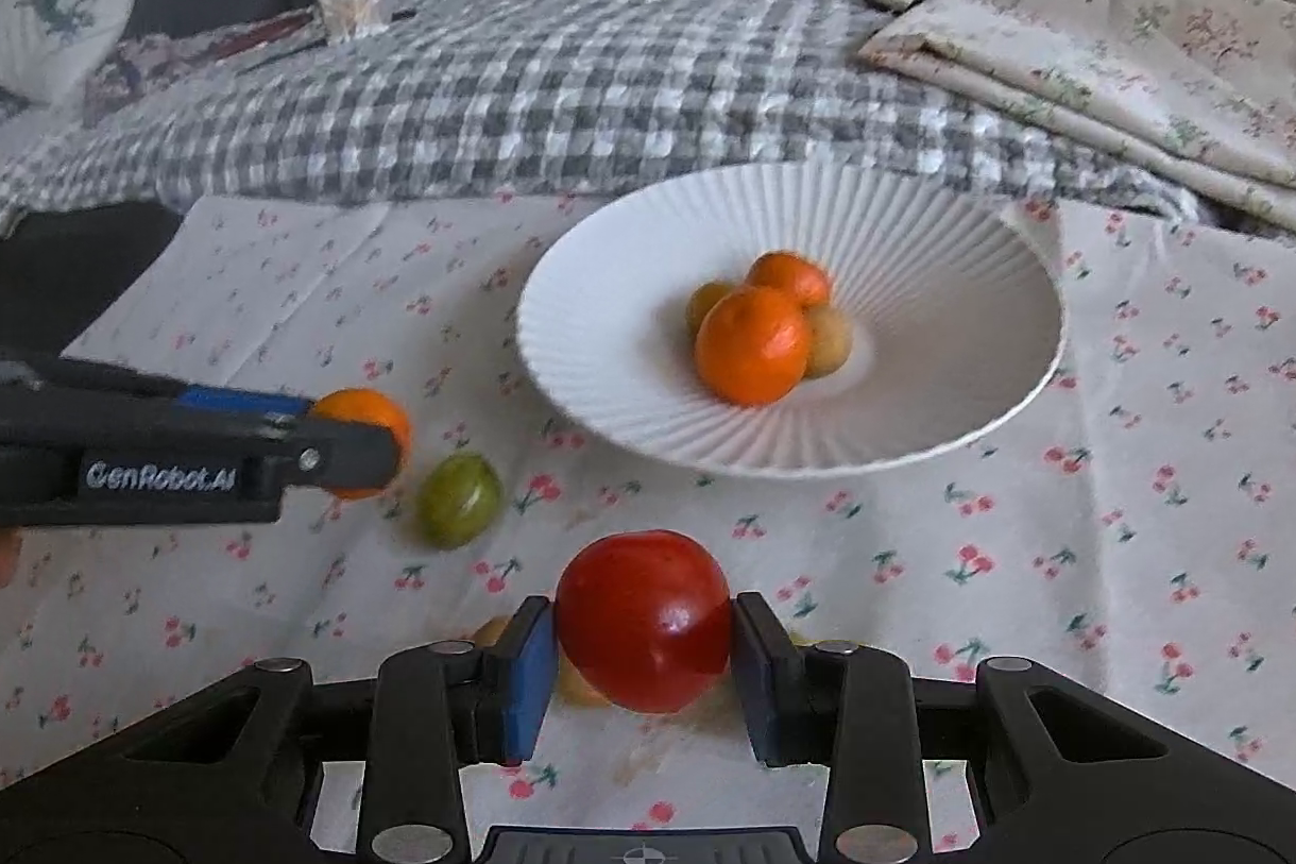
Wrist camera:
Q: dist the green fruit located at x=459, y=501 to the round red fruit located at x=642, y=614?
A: About 15 cm, straight-line.
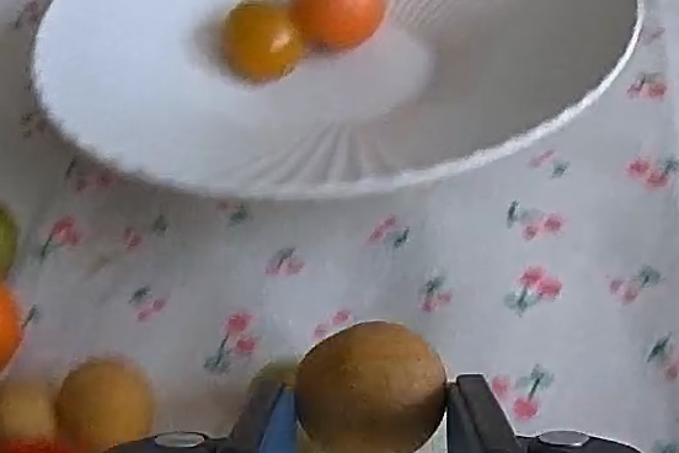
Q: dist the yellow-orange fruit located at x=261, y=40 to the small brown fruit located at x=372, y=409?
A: About 21 cm, straight-line.
